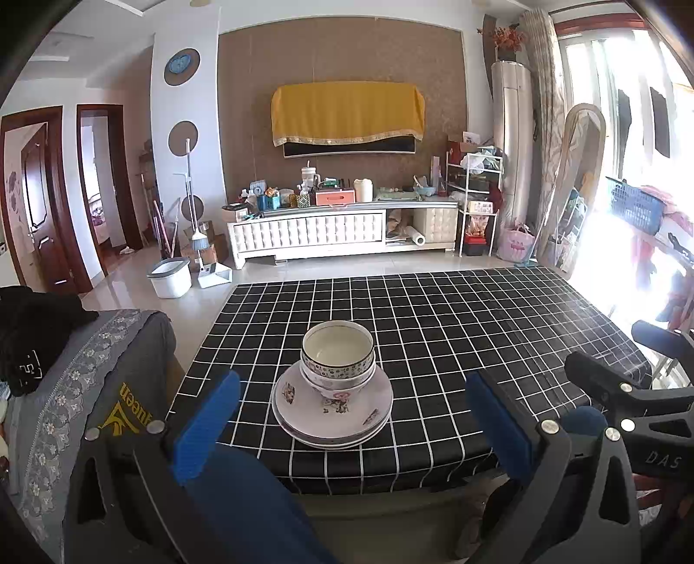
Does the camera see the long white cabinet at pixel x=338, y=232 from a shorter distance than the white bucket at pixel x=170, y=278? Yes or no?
no
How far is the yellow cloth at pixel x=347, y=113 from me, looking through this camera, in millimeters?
approximately 1654 mm
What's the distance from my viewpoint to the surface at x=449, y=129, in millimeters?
approximately 1812 mm
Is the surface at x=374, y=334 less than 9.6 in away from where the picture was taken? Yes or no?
no
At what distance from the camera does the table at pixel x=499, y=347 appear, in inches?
approximately 19.6 in
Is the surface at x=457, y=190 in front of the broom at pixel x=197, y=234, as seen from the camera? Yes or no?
no
